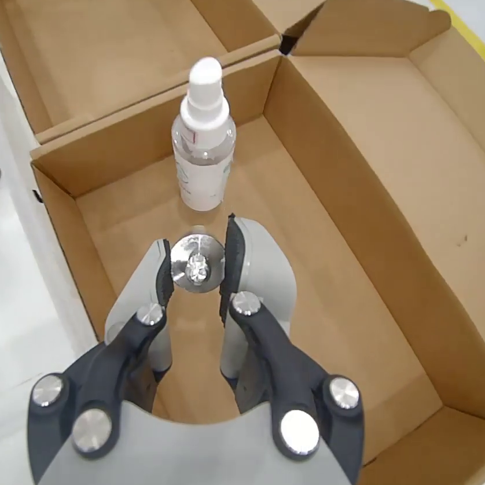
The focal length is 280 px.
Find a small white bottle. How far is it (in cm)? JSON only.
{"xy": [203, 131], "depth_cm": 14.5}
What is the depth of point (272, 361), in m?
0.073
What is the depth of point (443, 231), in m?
0.190
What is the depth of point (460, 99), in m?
0.279
